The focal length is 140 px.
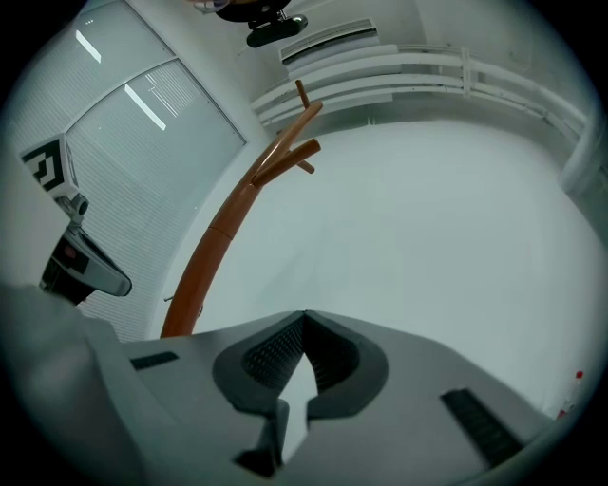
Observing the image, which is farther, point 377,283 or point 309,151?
point 377,283

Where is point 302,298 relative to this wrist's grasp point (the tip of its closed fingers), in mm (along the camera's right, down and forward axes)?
(-5, 166, 425)

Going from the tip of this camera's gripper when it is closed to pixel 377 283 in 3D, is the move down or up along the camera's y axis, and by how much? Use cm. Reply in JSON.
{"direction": "down", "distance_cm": 8.8}

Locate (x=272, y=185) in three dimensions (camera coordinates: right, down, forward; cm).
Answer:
(-24.4, -40.9, 98.7)

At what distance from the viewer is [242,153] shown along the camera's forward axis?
3.340 ft

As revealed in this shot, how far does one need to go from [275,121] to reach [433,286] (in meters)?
1.601

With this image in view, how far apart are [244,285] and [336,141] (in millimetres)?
1156

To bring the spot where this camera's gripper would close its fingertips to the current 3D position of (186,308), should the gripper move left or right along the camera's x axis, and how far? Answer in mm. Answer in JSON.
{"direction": "left", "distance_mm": 118}

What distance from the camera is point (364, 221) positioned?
572 millimetres

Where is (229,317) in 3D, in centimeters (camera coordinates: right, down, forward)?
(-38.1, 37.9, 62.0)

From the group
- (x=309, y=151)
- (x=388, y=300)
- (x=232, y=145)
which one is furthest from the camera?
(x=232, y=145)

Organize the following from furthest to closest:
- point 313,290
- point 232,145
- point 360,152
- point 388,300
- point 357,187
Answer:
point 232,145 > point 360,152 > point 357,187 > point 313,290 > point 388,300

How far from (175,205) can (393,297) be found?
3.888ft

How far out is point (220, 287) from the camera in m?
0.735

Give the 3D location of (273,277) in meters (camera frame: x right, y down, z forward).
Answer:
(-0.147, 0.162, 0.628)

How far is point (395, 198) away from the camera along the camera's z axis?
0.557m

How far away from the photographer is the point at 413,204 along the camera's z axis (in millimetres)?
512

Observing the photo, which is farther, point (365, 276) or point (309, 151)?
point (365, 276)

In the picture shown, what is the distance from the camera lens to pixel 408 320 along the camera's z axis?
0.355 metres

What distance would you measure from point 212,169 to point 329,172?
81.1 centimetres

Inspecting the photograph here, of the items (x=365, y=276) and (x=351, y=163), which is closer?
(x=365, y=276)

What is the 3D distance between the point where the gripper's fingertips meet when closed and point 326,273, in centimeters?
44.7

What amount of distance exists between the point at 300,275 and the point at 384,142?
961 mm

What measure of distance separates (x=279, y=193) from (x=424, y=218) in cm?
80.6

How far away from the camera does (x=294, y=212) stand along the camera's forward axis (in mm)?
765

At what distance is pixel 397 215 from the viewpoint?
52.2 cm

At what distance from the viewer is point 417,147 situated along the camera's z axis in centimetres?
63.3
